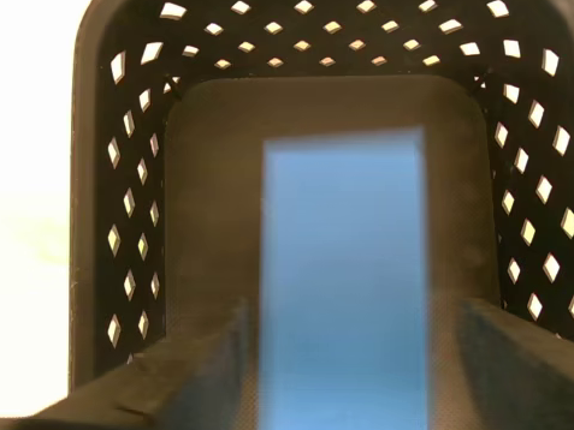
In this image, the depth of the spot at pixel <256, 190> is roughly 175 mm.
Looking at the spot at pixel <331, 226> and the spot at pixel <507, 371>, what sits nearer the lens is the spot at pixel <507, 371>.
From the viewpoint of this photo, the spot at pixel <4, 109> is 181 mm away.
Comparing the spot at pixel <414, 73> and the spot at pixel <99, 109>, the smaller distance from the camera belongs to the spot at pixel <99, 109>.
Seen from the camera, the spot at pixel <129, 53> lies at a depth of 139 mm.
